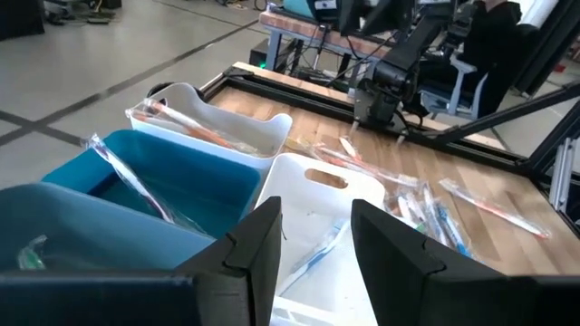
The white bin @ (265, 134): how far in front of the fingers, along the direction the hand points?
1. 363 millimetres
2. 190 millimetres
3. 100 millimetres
1
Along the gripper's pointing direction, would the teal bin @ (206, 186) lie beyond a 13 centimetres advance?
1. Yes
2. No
1
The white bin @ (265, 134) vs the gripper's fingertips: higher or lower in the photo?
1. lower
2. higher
2
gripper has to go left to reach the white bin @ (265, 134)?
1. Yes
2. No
1
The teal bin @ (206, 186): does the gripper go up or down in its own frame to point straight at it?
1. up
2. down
2
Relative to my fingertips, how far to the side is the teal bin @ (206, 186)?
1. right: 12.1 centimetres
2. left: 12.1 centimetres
2
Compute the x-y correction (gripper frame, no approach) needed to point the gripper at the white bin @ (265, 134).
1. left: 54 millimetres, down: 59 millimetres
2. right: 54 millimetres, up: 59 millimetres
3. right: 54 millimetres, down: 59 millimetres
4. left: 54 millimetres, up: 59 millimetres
1
